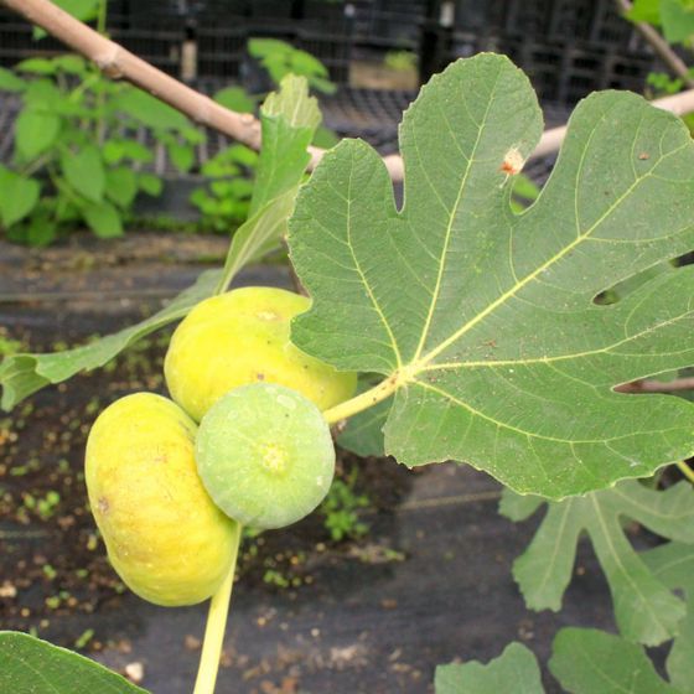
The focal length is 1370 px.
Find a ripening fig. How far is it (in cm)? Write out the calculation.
Location: (155, 502)
Edges: (123, 398), (190, 604)
Size in the image = √((190 − 123)² + (604 − 398)²) = 217 px
Physical size ≈ 5.5 cm
Distance = focal length × physical size / size in the image = 1370 × 5.5 / 217 = 34.7 cm
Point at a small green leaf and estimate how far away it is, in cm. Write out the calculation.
Location: (276, 172)
Edges: (234, 274), (301, 78)
Size in the image = √((301 − 234)² + (274 − 78)²) = 207 px
Physical size ≈ 6.1 cm
Distance = focal length × physical size / size in the image = 1370 × 6.1 / 207 = 40.4 cm
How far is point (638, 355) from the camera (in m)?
0.366
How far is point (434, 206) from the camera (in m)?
0.377
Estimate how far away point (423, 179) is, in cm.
37.4
